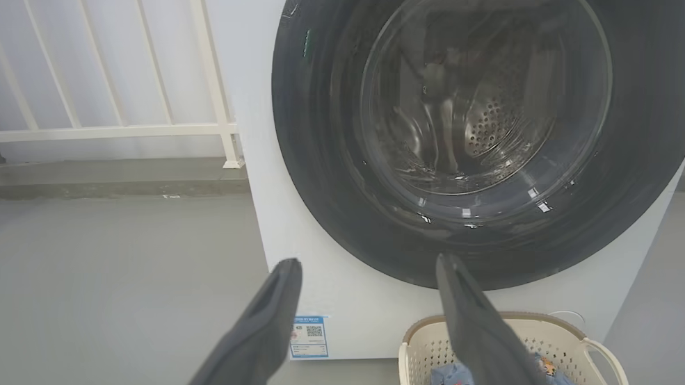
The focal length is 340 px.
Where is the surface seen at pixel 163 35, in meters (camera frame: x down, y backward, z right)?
(-0.474, -1.095, -0.540)

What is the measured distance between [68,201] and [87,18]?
640 mm

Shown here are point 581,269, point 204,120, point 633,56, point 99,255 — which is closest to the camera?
point 633,56

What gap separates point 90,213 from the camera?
47.49 inches

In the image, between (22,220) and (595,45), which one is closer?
(595,45)

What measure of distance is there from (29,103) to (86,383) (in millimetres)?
1049

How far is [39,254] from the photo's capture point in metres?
0.992

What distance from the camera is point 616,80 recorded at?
1.127 ft

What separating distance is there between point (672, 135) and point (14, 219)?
1681 mm

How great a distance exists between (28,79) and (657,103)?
1.609 meters

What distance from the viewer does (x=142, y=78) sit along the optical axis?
1160mm

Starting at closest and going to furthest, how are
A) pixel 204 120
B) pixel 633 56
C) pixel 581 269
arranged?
pixel 633 56
pixel 581 269
pixel 204 120

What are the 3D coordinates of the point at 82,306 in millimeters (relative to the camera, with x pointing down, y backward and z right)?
(255, -793, -575)

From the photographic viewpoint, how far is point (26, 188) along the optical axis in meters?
1.279

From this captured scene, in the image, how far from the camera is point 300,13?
0.337 m

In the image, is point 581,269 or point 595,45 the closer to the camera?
point 595,45

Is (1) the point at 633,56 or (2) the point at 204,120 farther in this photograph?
(2) the point at 204,120

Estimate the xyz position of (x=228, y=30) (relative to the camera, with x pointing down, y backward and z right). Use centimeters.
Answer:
(-16.9, -37.4, -11.8)

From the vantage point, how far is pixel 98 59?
1.108 metres

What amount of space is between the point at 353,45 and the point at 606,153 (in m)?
0.318

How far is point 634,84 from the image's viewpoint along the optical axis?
0.337 meters

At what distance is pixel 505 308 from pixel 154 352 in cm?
64.0

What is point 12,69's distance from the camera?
1151mm
